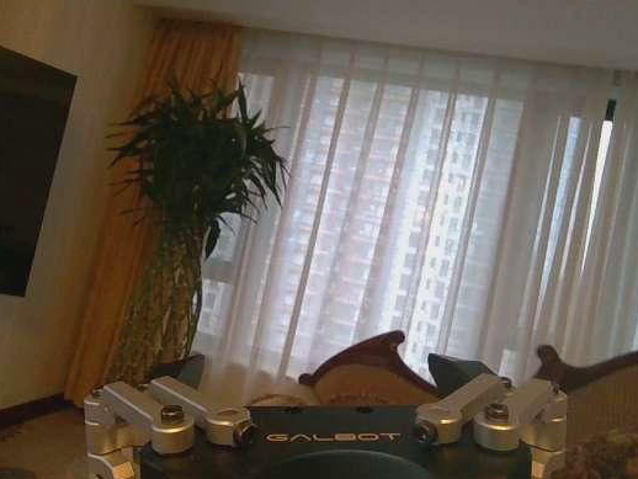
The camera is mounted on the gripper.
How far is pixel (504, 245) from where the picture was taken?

approximately 8.1 ft

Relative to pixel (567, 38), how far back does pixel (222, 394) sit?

approximately 1.3 ft

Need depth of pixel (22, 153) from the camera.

approximately 6.0 ft

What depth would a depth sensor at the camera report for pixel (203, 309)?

approximately 8.8 ft

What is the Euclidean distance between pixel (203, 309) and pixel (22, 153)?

approximately 4.0 ft

